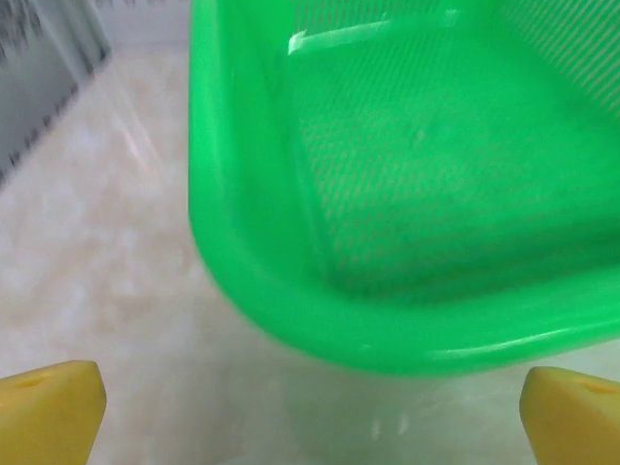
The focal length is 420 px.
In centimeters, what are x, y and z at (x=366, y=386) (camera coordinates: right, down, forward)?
(2.5, 6.7, 18.3)

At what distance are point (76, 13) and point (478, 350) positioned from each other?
51.7cm

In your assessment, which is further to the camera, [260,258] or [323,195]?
[323,195]

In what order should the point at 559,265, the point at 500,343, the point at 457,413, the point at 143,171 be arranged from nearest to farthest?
the point at 500,343 < the point at 457,413 < the point at 559,265 < the point at 143,171

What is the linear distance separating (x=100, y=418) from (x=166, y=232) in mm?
174

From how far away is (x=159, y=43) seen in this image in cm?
46.8

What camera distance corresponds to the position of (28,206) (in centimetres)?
29.2

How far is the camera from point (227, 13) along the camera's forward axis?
0.830ft

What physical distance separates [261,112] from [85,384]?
184mm

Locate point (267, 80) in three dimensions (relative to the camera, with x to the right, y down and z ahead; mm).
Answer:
(-33, -118, 326)

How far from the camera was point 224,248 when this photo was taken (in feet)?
0.384

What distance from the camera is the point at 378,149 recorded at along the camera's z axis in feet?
0.921

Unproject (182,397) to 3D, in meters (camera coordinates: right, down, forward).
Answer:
(-0.058, 0.075, 0.190)

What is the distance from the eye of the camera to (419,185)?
0.255 m

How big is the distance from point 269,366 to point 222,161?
10.1cm

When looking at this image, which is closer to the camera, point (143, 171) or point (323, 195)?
point (323, 195)

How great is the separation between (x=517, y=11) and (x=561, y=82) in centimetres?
8.0

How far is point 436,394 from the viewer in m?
0.178

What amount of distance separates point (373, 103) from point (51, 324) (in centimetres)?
25.3

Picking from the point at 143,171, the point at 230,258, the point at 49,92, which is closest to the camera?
the point at 230,258

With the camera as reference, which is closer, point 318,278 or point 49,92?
point 318,278

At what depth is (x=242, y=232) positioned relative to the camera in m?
0.122

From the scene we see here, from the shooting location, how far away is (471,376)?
7.20 inches
